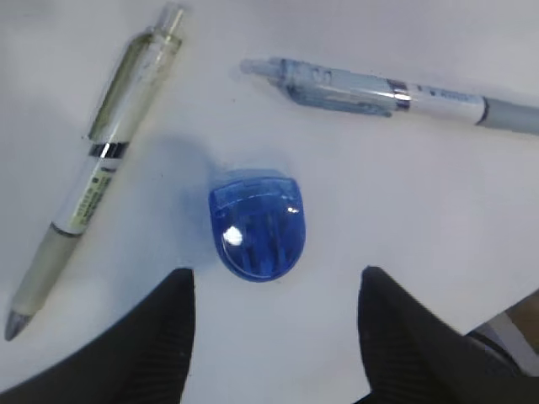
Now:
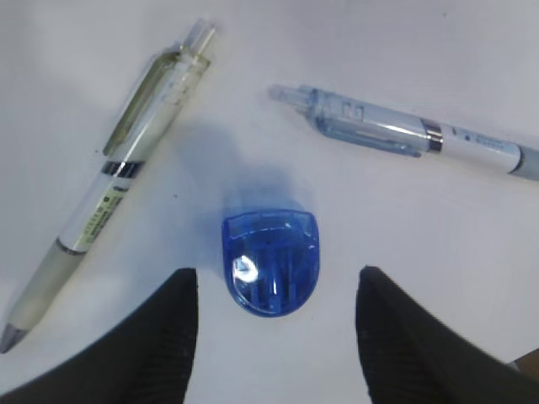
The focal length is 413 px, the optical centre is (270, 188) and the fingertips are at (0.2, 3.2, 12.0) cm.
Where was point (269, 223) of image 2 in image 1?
[254, 191]
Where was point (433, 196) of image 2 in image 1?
[408, 154]
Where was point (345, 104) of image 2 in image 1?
[314, 71]
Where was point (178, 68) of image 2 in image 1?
[152, 49]
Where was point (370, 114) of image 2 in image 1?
[338, 78]
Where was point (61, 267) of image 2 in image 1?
[59, 250]
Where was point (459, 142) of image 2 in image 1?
[425, 98]
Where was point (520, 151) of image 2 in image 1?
[485, 101]
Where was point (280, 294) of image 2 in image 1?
[271, 258]
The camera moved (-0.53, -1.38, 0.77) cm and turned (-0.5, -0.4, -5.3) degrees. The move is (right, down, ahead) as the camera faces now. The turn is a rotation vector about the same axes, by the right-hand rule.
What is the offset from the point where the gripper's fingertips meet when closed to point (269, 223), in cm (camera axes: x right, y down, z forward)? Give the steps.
In image 1: (254, 191)
Lens distortion: small
Without the rotation = (254, 191) rotated by (0.5, 0.4, 5.3) degrees = (257, 186)
Parallax in y = 186 − 223 = -37 px
Pixels from centre = 186 − 188 = -2 px
Depth = (focal length × move down − pixels from centre × move ahead) ÷ parallax = (413 × (-1.38) − (-2) × 0.77) ÷ (-37) = (-569.94 − (-1.54)) ÷ (-37) = -568.4 ÷ (-37) = 15.4 cm
Right of the camera = (x − centre x) × depth ÷ focal length = (269 − 270) × 15.4 ÷ 413 = 0.0 cm
Down from the camera = (y − centre y) × depth ÷ focal length = (223 − 188) × 15.4 ÷ 413 = 1.3 cm
Offset = (right, down, depth) − fingertips = (0.0, 1.3, 15.4) − (0.2, 3.2, 12.0) = (-0.2, -1.9, 3.4) cm
Between the fingers? no
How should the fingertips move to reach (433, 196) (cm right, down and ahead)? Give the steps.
In image 1: (408, 154)
Lens distortion: small
Without the rotation = (408, 154) rotated by (0.5, 0.4, 5.3) degrees = (414, 163)
Parallax in y = 163 − 196 = -33 px
Pixels from centre = 163 − 188 = -25 px
Depth = (focal length × move down − pixels from centre × move ahead) ÷ parallax = (413 × (-1.38) − (-25) × 0.77) ÷ (-33) = (-569.94 − (-19.25)) ÷ (-33) = -550.69 ÷ (-33) = 16.7 cm
Right of the camera = (x − centre x) × depth ÷ focal length = (433 − 270) × 16.7 ÷ 413 = 6.6 cm
Down from the camera = (y − centre y) × depth ÷ focal length = (196 − 188) × 16.7 ÷ 413 = 0.3 cm
Offset = (right, down, depth) − fingertips = (6.6, 0.3, 16.7) − (0.2, 3.2, 12.0) = (6.4, -2.9, 4.7) cm
Between the fingers? no
